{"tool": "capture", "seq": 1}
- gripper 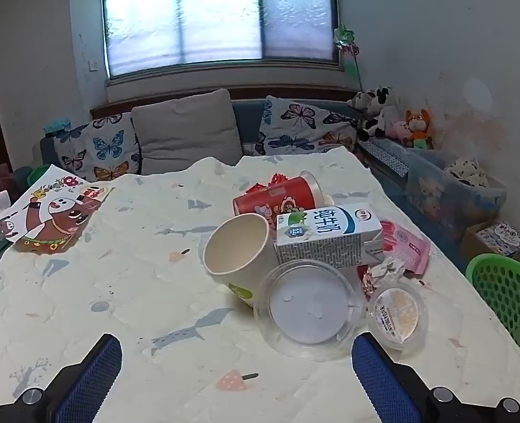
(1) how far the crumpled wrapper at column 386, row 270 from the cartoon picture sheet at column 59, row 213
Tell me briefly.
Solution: 574 mm or so.
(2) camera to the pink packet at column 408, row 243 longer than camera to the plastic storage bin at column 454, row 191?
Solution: no
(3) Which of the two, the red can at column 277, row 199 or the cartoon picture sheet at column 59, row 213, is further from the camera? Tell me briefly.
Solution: The cartoon picture sheet is more distant.
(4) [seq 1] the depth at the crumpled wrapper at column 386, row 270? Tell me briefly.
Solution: That's 269 mm.
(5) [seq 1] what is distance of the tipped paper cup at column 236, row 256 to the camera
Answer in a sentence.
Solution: The camera is 286 mm from the tipped paper cup at column 236, row 256.
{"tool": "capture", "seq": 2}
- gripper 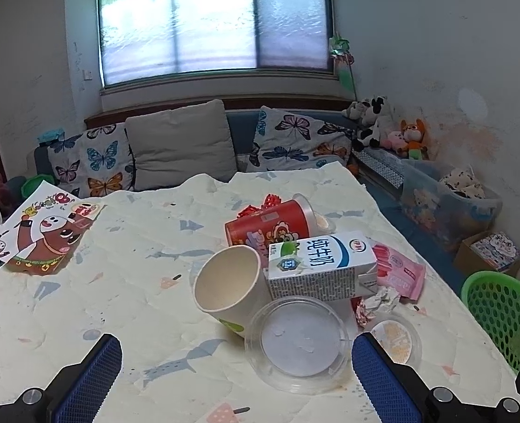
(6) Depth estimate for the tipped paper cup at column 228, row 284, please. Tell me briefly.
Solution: Around 277 mm.
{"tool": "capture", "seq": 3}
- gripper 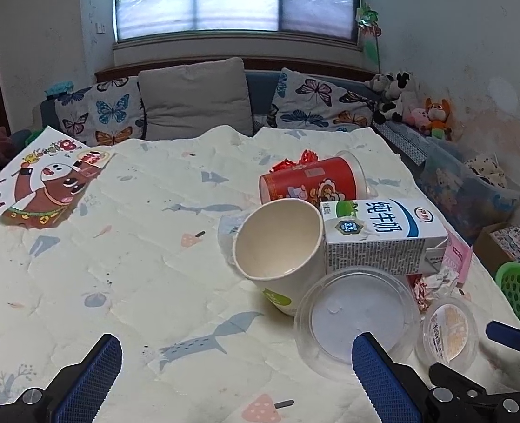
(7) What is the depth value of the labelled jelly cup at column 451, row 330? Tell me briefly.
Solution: Around 198 mm.
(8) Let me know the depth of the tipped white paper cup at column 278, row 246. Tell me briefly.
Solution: I'd say 229 mm.
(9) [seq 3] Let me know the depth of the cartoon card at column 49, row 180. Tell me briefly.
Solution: Around 408 mm.
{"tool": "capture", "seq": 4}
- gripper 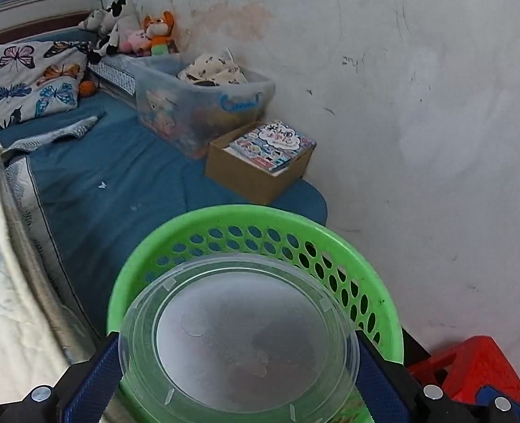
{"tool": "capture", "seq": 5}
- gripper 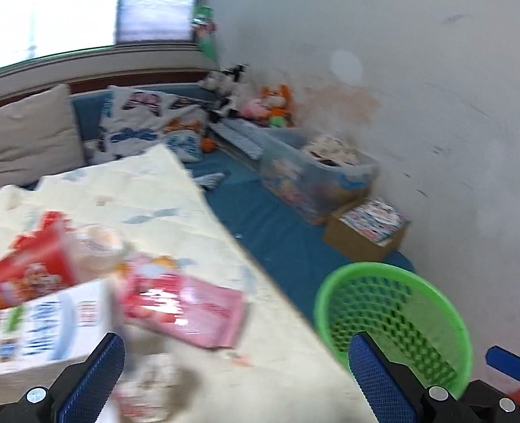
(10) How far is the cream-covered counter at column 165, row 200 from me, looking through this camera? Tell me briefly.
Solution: Somewhere near 458 mm.
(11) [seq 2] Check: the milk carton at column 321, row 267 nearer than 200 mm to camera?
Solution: no
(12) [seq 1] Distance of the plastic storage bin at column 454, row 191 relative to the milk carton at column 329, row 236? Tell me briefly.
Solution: Around 938 mm.
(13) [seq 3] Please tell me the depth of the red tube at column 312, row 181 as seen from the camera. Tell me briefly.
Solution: Around 321 mm.
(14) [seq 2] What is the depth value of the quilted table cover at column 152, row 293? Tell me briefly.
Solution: Estimated at 349 mm.
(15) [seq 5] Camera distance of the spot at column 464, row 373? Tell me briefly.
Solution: The spot at column 464, row 373 sits about 276 mm away.
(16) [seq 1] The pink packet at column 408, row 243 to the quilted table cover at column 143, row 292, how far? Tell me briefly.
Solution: Approximately 352 mm.
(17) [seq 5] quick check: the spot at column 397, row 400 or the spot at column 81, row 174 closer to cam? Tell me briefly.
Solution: The spot at column 397, row 400 is closer.
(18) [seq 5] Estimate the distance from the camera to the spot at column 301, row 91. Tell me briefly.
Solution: Close to 1332 mm.
